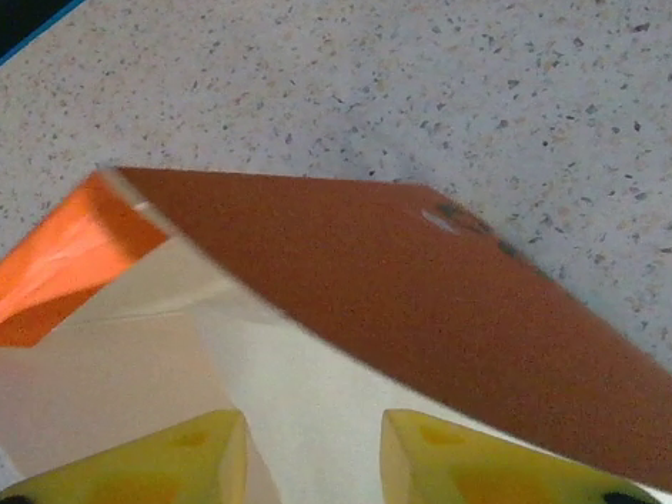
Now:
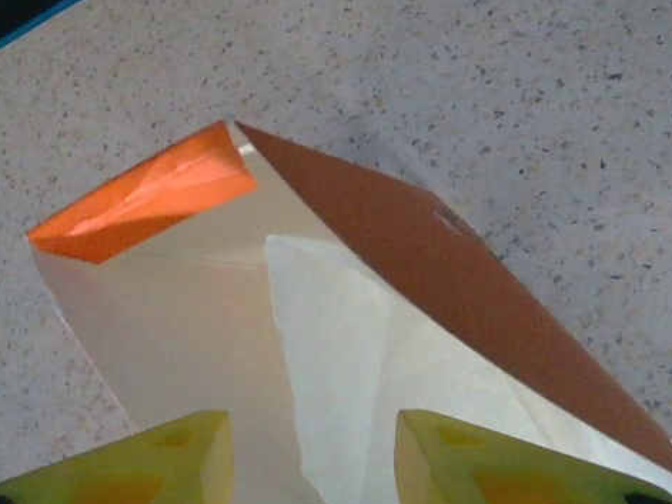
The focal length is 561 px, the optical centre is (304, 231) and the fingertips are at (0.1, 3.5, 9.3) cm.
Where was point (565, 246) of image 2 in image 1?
[604, 221]
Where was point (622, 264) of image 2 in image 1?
out of view
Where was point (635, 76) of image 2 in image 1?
[664, 24]
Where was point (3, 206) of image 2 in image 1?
out of view
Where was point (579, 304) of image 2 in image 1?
[628, 285]
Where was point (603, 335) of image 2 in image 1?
[659, 318]
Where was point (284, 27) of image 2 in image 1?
[273, 19]
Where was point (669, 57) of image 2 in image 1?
out of view
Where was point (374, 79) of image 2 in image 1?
[373, 62]
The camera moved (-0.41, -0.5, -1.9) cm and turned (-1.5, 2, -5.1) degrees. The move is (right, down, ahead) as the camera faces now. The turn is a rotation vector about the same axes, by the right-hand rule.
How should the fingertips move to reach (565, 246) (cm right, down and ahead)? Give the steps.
In image 1: (604, 221)
Lens distortion: small
Corrected for the turn = (604, 221) rotated by (1.5, -2, 5.1) degrees = (580, 232)
Shift in x = 580 - 565 = 15 px
Pixels from centre = 580 - 304 = 276 px
Depth = (focal length * move right - pixels from centre * move ahead) / shift = (561 * (-0.41) - 276 * (-1.9)) / 15 = (-230.01 - (-524.4)) / 15 = 294.39 / 15 = 19.6 cm
Right of the camera = (x - centre x) * depth / focal length = (565 - 304) * 19.6 / 561 = 9.1 cm
Down from the camera = (y - centre y) * depth / focal length = (246 - 231) * 19.6 / 561 = 0.5 cm
Offset = (right, down, depth) - fingertips = (9.1, 0.5, 19.6) - (0.1, 3.5, 9.3) = (9.0, -3.0, 10.3) cm
Is that point where the fingertips would close? no
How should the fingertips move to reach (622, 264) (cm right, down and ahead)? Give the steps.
In image 1: out of view, so can't triangulate
Estimated depth ≈ 18.4 cm
Right of the camera ≈ 10.6 cm
Down from the camera ≈ 1.1 cm
Offset = (right, down, depth) - fingertips = (10.6, 1.1, 18.4) - (0.1, 3.5, 9.3) = (10.5, -2.4, 9.1) cm
Is that point where the fingertips would close? no
